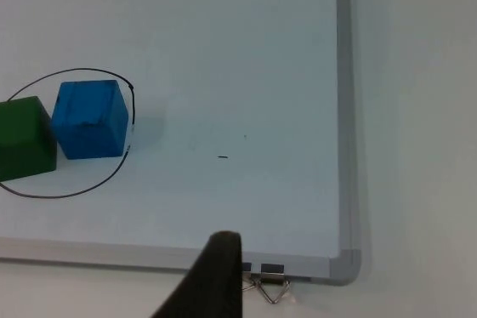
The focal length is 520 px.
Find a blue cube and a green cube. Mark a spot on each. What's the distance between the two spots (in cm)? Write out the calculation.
Blue cube: at (89, 122), depth ≈ 43.2 cm
Green cube: at (23, 139), depth ≈ 42.8 cm
Offset in the image plane ≈ 5.4 cm
Depth offset = 43.2 - 42.8 = 0.4 cm
Distance = √(offset in the image plane² + depth offset²) = √(5.4² + 0.4²) = 5.4 cm
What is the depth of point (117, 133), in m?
0.46
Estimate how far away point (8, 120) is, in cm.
43.9
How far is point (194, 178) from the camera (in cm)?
45.6
